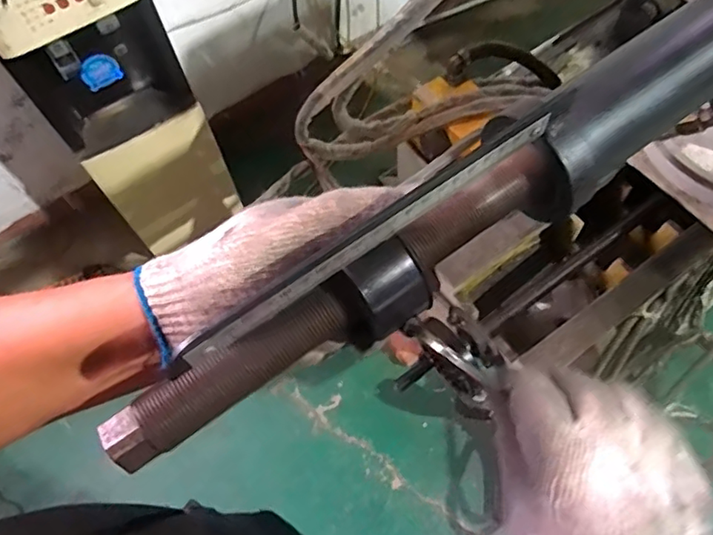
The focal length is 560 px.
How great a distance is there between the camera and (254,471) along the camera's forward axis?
4.792ft

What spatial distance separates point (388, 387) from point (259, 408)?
0.355 metres

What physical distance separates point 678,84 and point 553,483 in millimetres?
245

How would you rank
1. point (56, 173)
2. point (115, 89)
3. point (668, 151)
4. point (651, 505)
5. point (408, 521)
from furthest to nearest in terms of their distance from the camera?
1. point (56, 173)
2. point (408, 521)
3. point (115, 89)
4. point (668, 151)
5. point (651, 505)

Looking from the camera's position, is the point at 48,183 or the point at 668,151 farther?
the point at 48,183

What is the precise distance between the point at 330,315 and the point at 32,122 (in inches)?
58.12

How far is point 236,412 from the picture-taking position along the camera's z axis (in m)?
1.521

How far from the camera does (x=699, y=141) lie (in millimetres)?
959

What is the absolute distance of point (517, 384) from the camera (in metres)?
0.303

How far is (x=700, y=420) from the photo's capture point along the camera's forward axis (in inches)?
49.27

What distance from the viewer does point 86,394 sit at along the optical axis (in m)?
0.304

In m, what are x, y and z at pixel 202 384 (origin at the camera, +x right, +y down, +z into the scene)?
(-0.075, 0.057, 0.273)

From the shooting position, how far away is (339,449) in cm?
146.9

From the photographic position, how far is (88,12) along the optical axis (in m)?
1.012

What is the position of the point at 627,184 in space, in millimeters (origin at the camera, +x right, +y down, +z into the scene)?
(518, -158, 1075)

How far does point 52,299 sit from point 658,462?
31.4 centimetres

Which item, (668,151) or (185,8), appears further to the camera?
(185,8)

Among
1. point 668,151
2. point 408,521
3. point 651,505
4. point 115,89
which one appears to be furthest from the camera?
point 408,521

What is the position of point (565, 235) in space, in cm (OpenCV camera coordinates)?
(40.9, -6.3, 109.8)

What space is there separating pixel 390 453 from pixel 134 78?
3.650 feet

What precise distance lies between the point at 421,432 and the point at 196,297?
4.319ft

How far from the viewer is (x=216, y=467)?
57.75 inches

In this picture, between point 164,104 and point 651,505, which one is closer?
point 651,505
